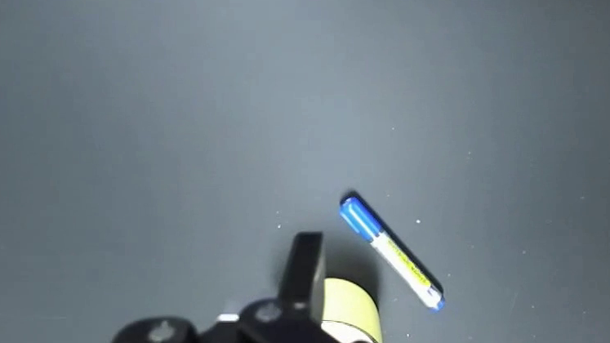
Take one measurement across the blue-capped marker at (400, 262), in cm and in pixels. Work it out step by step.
Physical size ≈ 13.2 cm
Edge pixels: (344, 200), (440, 307)
Apparent size = √((440 − 344)² + (307 − 200)²) = 144 px
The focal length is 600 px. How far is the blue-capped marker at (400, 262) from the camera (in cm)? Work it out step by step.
Depth = focal length × physical size / apparent size = 600 × 13.2 / 144 = 55.0 cm
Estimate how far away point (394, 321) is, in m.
0.559
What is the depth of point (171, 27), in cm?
46.9
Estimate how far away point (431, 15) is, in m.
0.473
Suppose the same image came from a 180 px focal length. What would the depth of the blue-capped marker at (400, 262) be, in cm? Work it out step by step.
Depth = focal length × physical size / apparent size = 180 × 13.2 / 144 = 16.5 cm
